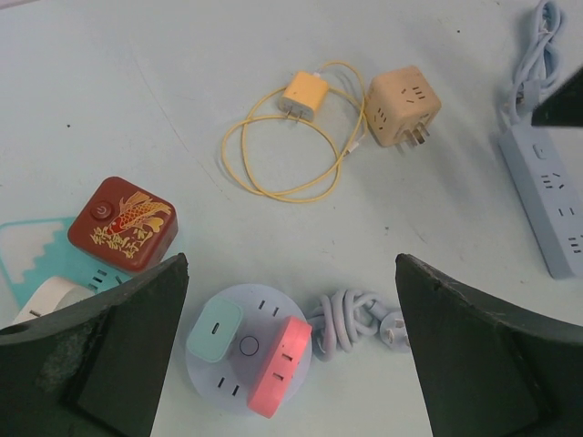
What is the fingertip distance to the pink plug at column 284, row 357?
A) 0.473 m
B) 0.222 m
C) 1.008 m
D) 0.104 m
D) 0.104 m
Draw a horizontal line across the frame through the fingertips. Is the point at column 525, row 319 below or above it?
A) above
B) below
B) below
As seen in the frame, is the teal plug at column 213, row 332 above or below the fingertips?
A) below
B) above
A) below
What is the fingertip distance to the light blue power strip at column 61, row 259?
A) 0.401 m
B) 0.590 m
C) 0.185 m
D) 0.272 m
D) 0.272 m
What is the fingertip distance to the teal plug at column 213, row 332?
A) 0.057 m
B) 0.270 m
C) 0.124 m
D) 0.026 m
C) 0.124 m
